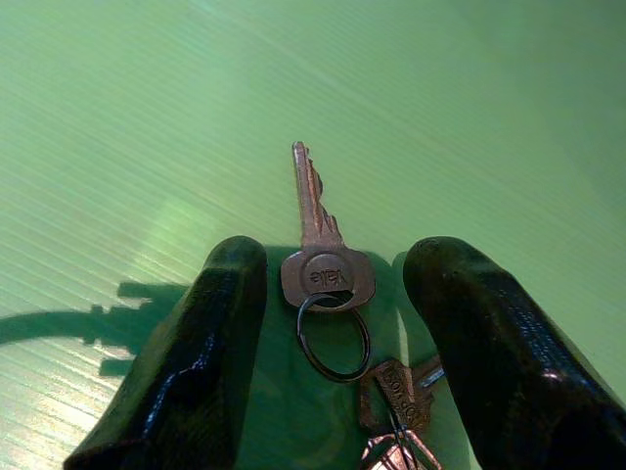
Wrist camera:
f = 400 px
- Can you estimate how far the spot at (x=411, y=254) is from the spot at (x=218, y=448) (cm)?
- 6.4 cm
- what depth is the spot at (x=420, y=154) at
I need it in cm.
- 14.5 cm
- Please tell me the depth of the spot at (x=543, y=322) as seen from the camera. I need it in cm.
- 6.4 cm
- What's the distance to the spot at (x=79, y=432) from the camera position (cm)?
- 9.0 cm
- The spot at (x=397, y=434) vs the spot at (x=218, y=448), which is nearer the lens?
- the spot at (x=218, y=448)
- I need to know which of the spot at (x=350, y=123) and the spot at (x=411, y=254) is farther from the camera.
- the spot at (x=350, y=123)
